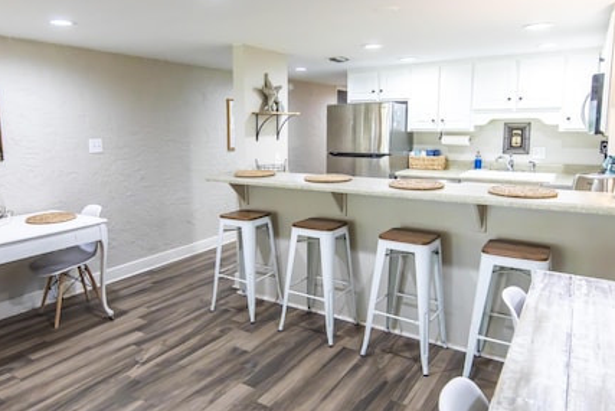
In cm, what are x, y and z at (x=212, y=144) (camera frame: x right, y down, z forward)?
(-110, -69, 528)

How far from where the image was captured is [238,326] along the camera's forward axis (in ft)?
10.7

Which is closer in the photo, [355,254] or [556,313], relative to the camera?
[556,313]

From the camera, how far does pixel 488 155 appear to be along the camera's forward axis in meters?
5.38

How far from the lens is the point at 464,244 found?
298cm

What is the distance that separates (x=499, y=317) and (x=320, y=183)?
138 cm

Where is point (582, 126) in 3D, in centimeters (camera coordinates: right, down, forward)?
(250, -72, 458)

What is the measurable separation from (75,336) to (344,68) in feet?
13.1

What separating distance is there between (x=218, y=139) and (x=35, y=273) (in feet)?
8.93

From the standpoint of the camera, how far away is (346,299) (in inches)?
135

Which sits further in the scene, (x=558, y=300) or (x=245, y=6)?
(x=245, y=6)

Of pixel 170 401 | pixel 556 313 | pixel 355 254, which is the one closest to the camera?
pixel 556 313

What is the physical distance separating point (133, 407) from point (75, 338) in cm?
105

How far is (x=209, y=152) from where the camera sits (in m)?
5.24

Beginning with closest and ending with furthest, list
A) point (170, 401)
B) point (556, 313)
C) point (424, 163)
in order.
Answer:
1. point (556, 313)
2. point (170, 401)
3. point (424, 163)

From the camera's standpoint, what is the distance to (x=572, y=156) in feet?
16.3

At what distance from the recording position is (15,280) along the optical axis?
11.1 ft

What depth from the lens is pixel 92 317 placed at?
133 inches

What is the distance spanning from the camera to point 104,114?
4.01 meters

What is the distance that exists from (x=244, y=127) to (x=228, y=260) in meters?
1.55

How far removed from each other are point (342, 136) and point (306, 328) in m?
2.83

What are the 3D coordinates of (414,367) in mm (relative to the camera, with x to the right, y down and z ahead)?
(620, 954, 2783)

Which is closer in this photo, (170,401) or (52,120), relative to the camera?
(170,401)
